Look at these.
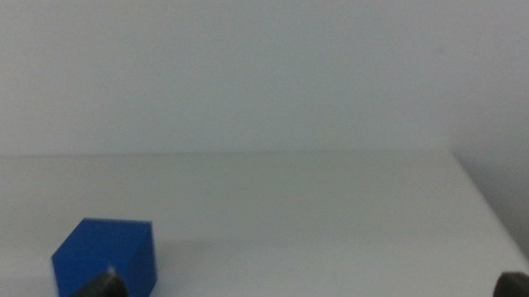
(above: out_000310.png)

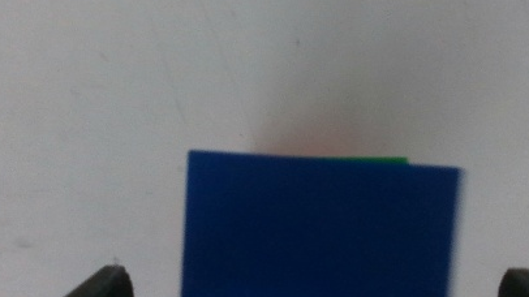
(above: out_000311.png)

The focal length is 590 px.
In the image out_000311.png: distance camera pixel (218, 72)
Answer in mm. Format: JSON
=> {"estimate_mm": 269}
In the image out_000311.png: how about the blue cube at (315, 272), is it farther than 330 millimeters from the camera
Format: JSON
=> {"estimate": false}
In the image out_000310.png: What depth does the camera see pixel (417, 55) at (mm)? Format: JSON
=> {"estimate_mm": 622}
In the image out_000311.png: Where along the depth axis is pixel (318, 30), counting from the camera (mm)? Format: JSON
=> {"estimate_mm": 270}
